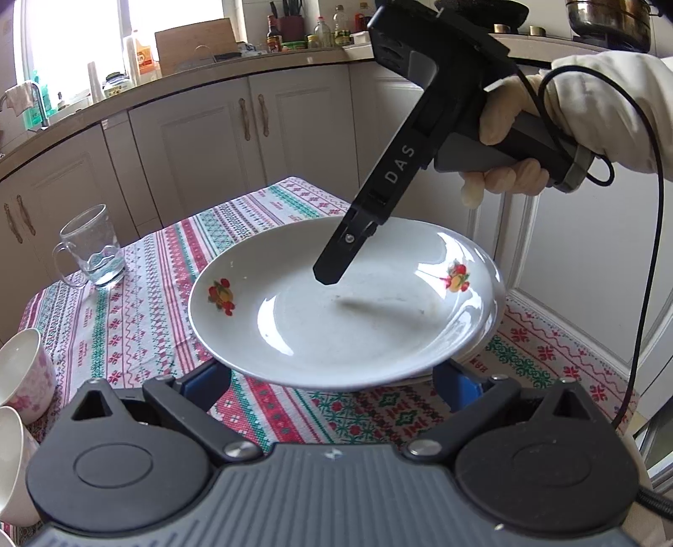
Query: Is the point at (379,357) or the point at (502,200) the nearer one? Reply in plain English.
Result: The point at (379,357), by the look of it.
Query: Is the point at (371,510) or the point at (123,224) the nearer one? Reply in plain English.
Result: The point at (371,510), by the look of it.
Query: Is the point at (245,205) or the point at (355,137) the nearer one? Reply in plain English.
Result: The point at (245,205), by the look of it.
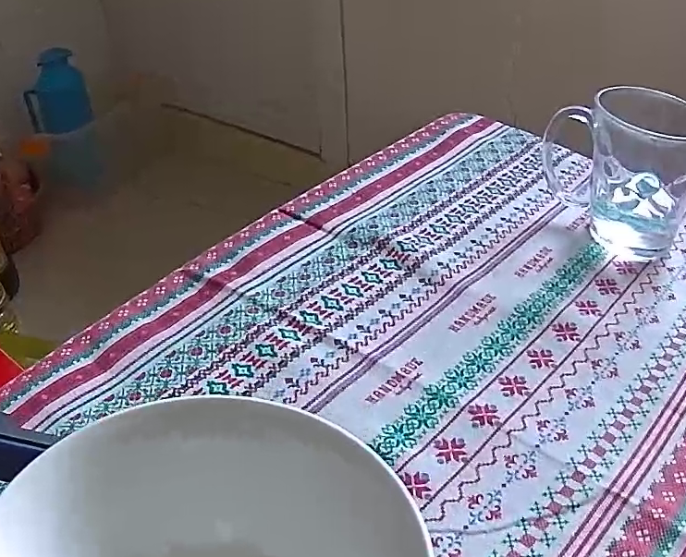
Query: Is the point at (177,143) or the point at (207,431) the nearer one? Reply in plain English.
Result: The point at (207,431), by the look of it.
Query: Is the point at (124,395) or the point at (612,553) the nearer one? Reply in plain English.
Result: The point at (612,553), by the look of it.
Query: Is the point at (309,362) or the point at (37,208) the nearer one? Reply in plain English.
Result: The point at (309,362), by the look of it.
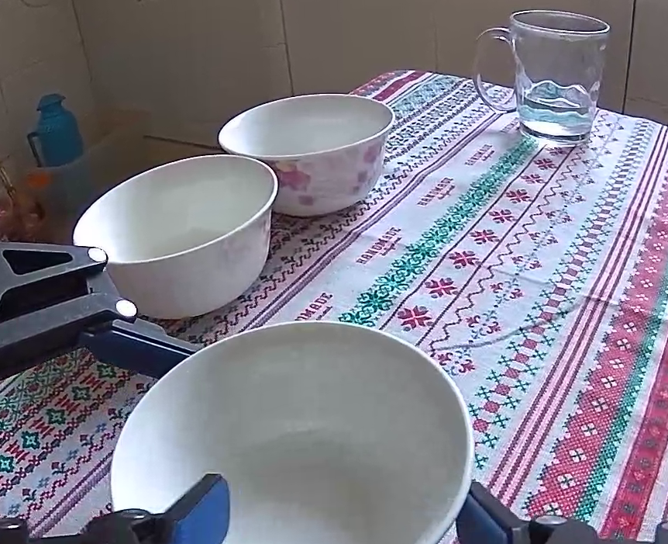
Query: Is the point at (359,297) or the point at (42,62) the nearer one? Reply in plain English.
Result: The point at (359,297), by the look of it.
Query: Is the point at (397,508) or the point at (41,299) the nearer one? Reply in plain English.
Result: The point at (397,508), by the look of it.
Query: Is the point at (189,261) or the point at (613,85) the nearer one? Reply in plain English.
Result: The point at (189,261), by the look of it.
